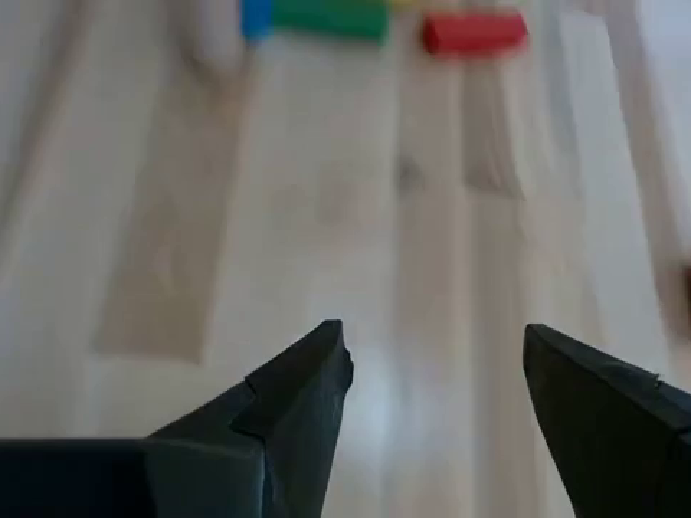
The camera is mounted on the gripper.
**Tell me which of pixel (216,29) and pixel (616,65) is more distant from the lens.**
Pixel (616,65), by depth.

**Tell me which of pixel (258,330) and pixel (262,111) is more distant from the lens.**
Pixel (262,111), by depth.

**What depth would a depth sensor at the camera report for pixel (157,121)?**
I'd say 0.258 meters.

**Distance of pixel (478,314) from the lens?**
About 0.250 meters from the camera.

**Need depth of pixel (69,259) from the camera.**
Around 0.224 meters.

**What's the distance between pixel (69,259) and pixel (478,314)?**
Looks like 0.200 meters.

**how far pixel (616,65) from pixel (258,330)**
I'd say 0.337 meters.

